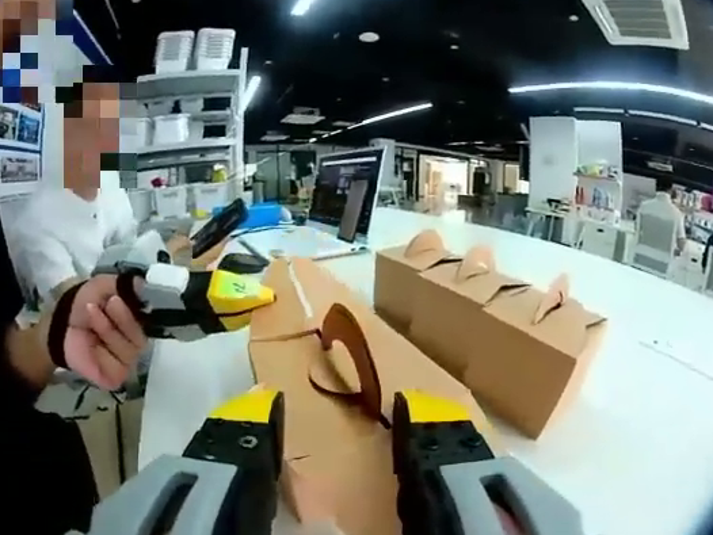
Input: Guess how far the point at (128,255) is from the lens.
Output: 0.186 metres
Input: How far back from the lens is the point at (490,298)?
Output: 0.232 metres
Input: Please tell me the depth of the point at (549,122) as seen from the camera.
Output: 3.579 metres
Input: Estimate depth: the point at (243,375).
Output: 0.250 metres
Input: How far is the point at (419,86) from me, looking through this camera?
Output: 3.666 metres
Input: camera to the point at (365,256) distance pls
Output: 0.665 metres
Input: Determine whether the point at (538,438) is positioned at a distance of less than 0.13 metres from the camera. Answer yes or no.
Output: no
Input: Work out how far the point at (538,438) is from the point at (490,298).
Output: 0.133 metres
